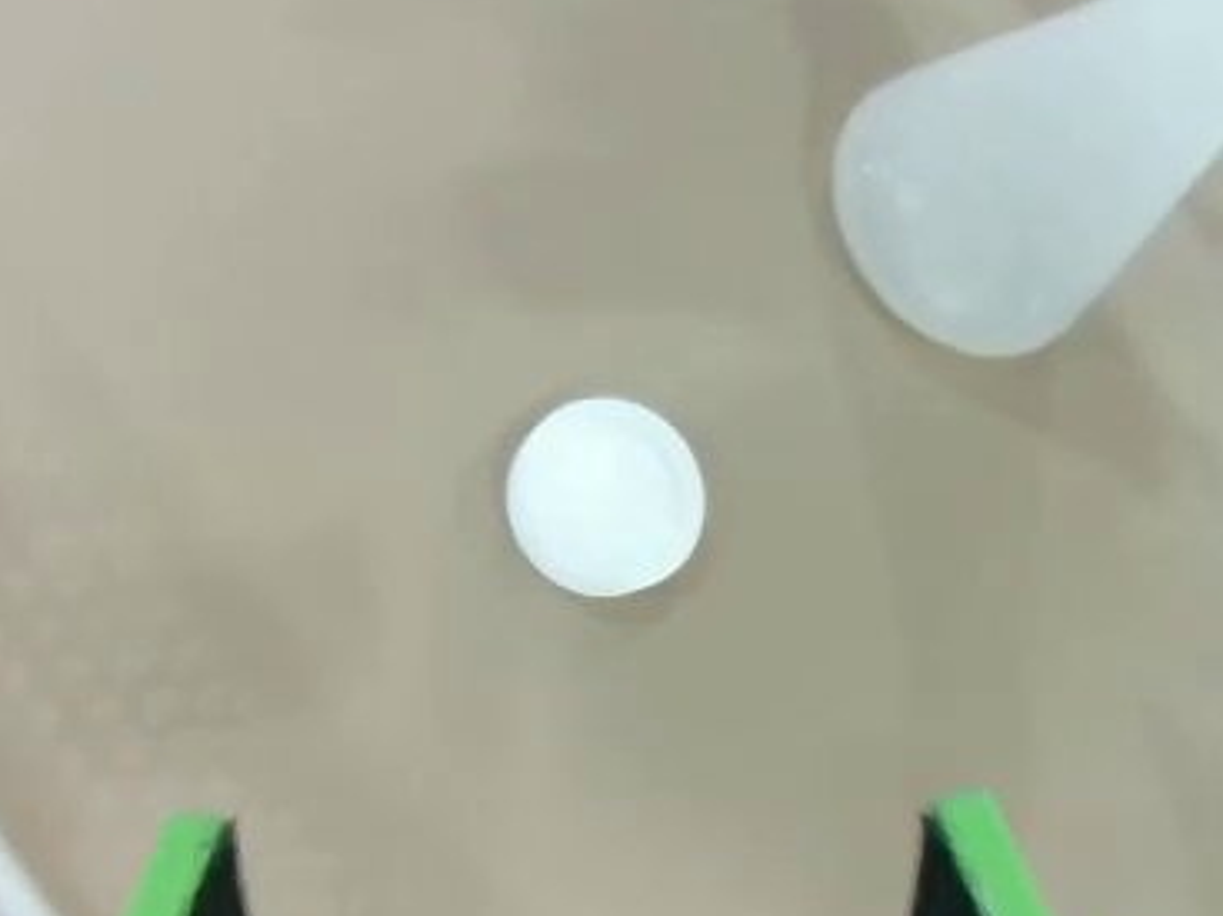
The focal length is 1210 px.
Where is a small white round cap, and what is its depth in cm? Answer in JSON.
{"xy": [608, 497], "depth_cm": 32.3}
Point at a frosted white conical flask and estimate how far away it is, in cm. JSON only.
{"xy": [1051, 148], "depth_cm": 32.3}
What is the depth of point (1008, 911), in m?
0.109
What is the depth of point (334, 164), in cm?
32.5
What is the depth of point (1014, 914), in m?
0.109
